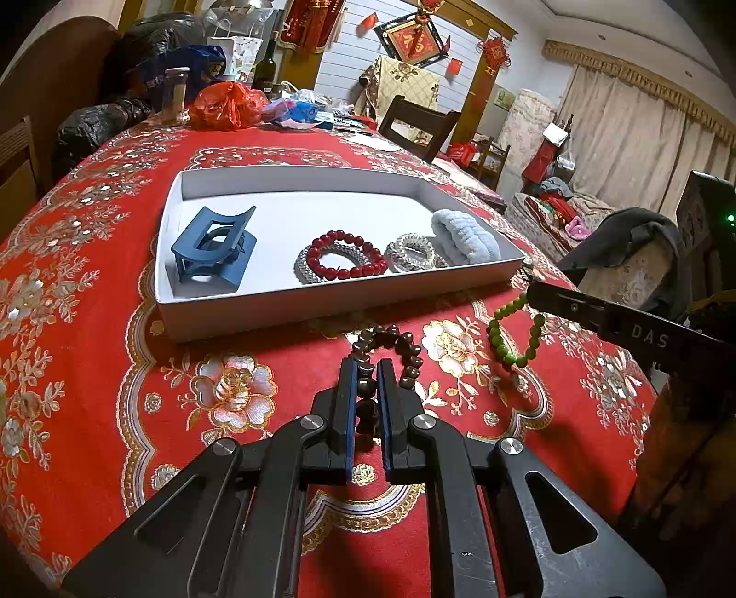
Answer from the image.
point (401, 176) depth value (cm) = 38.6
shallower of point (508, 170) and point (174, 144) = point (174, 144)
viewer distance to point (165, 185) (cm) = 27.9
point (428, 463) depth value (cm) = 6.6
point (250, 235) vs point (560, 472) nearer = point (560, 472)
